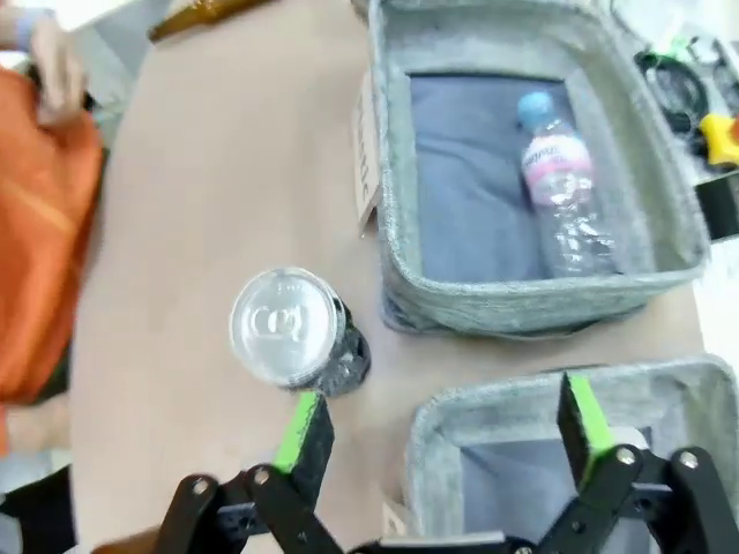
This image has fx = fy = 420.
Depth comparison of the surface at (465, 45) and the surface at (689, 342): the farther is the surface at (465, 45).
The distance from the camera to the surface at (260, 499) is 8.7cm.
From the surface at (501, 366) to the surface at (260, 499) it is 24.7cm.
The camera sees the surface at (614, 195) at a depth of 31.6cm.
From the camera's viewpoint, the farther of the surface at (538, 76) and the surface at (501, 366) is the surface at (538, 76).
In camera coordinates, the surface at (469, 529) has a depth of 25.9cm.
